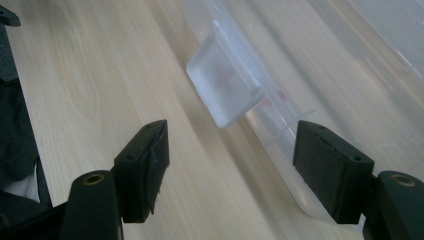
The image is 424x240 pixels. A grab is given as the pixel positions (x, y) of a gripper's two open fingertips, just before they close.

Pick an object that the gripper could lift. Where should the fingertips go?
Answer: [[202, 36], [261, 118]]

